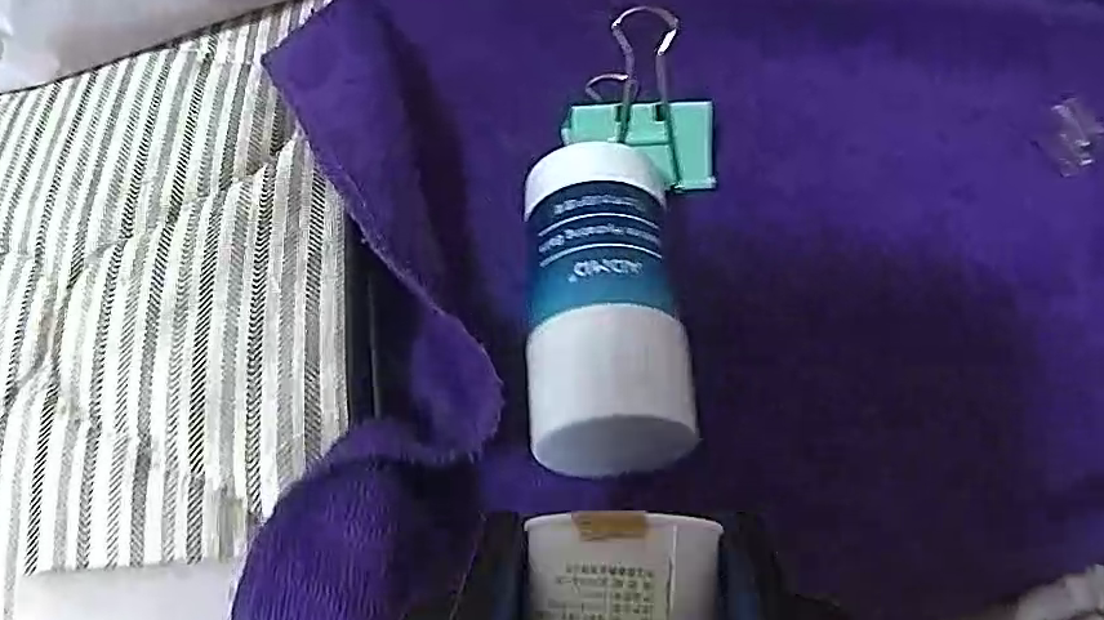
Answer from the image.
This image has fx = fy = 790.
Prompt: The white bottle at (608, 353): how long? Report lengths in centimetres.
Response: ~8.0 cm

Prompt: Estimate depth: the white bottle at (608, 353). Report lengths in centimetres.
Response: ~16.4 cm

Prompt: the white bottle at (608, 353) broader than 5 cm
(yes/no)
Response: no

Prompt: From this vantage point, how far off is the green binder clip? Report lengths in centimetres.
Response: ~22.5 cm

